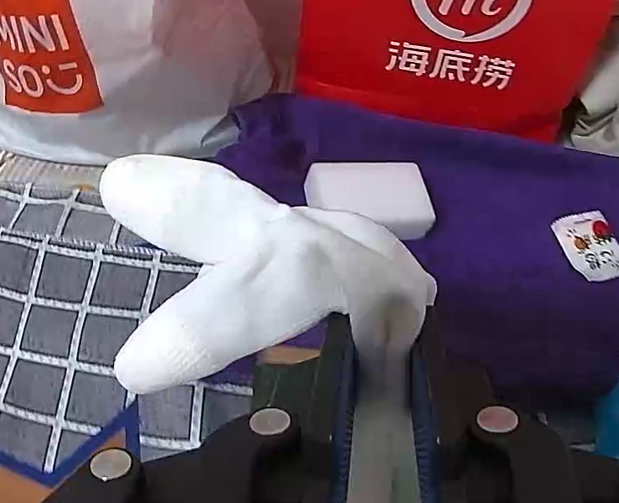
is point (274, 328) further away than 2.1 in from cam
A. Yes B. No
A
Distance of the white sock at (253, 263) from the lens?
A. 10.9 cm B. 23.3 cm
A
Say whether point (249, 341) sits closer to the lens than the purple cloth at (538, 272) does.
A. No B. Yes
B
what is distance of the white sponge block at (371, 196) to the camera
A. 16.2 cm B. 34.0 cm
B
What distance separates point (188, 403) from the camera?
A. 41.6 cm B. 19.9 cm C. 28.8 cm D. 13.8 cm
C
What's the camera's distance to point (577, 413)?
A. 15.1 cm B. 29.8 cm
B
